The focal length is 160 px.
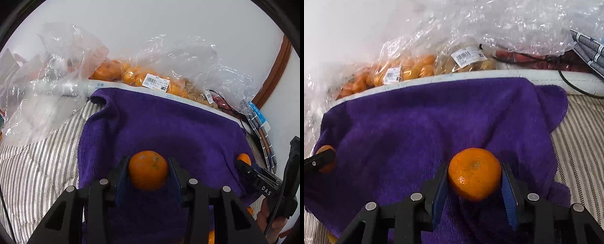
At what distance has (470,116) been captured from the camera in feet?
0.592

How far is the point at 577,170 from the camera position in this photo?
11.1 centimetres

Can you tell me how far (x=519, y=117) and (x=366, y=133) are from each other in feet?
0.728

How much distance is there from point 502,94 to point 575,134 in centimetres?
10.1

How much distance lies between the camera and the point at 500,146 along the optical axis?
14.4cm

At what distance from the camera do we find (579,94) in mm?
171

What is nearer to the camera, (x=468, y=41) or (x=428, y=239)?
(x=428, y=239)

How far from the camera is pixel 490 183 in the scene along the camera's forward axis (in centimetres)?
9.6

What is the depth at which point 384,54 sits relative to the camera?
0.324 metres

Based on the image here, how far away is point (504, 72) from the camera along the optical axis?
0.193 m

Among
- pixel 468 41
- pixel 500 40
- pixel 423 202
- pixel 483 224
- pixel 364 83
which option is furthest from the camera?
pixel 364 83

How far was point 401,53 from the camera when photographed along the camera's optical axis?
31.2 cm

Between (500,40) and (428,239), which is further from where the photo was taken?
(500,40)

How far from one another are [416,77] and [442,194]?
0.746 ft

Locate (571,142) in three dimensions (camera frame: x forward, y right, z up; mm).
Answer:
(134, 129, -22)

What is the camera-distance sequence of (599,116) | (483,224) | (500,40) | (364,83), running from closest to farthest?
1. (483,224)
2. (599,116)
3. (500,40)
4. (364,83)

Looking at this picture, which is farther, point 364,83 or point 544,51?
point 364,83

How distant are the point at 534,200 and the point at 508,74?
0.527ft

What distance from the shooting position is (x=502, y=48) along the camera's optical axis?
0.212 meters

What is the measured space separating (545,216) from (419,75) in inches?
10.75

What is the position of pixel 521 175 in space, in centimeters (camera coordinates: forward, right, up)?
(11.5, 5.6, -4.6)

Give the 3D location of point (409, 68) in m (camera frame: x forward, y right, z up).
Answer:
(0.273, -0.085, 0.100)

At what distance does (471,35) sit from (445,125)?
0.173 meters
